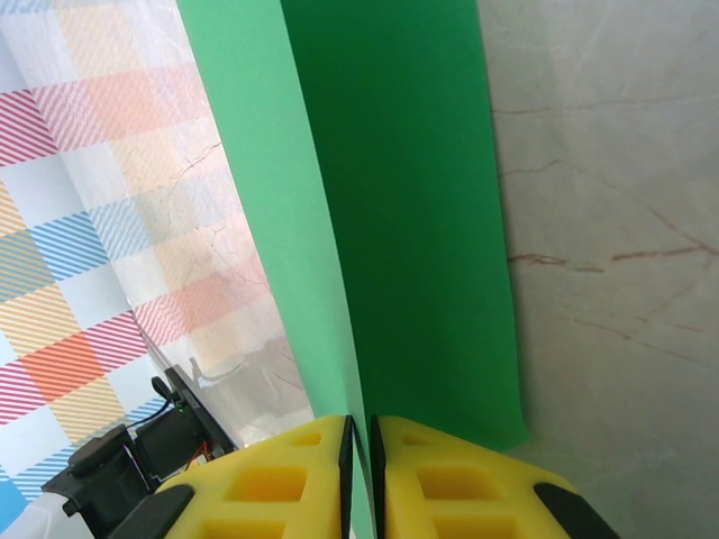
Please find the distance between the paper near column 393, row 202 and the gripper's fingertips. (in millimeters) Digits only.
51
